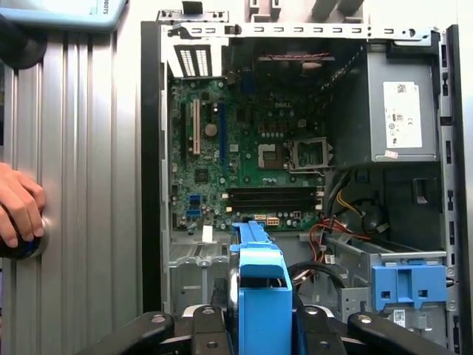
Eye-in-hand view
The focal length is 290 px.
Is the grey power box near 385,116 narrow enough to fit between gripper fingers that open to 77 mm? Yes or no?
No.
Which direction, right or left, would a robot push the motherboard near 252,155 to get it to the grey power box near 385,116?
right
